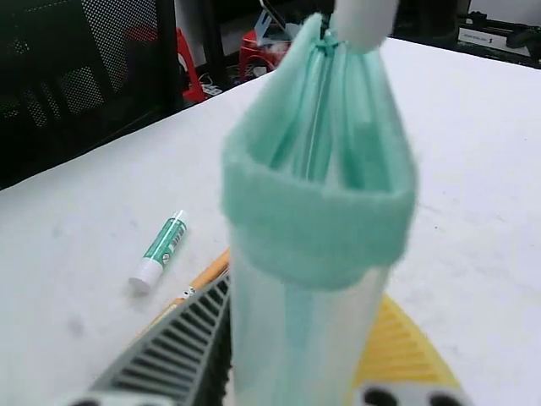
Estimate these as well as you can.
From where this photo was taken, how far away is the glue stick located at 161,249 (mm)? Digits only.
322
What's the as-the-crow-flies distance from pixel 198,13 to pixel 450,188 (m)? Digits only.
2.161
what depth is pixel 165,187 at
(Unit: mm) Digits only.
411
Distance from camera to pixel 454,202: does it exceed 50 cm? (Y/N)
N
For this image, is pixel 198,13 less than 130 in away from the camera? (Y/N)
Y
